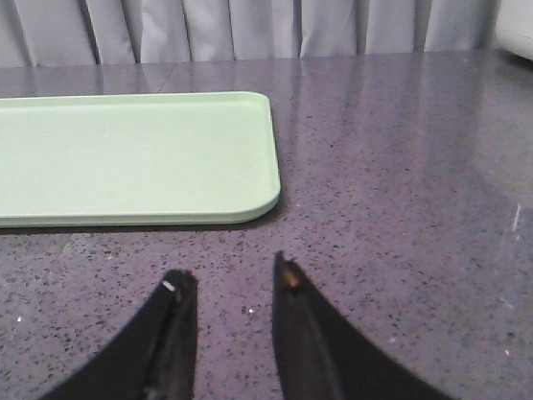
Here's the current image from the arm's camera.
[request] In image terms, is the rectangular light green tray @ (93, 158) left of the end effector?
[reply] Yes
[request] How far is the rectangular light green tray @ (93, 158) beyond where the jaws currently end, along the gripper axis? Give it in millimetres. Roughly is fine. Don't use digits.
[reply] Two hundred eighty-three millimetres
